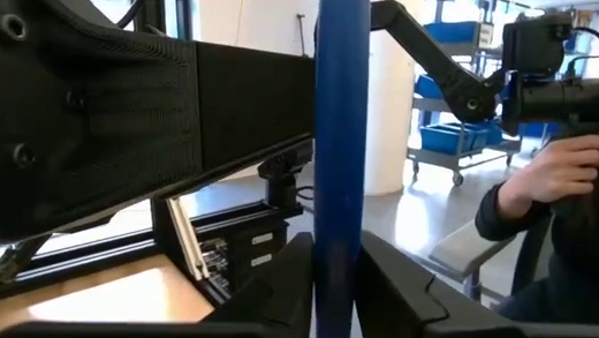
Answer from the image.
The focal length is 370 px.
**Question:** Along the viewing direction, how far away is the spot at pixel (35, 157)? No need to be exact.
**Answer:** approximately 7 centimetres

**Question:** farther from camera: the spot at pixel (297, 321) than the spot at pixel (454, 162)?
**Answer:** no

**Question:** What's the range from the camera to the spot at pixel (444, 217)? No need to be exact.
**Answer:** approximately 281 centimetres

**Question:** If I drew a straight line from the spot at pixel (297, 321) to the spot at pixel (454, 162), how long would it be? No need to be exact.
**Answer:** approximately 352 centimetres

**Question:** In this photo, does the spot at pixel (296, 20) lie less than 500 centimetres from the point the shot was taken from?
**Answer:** yes

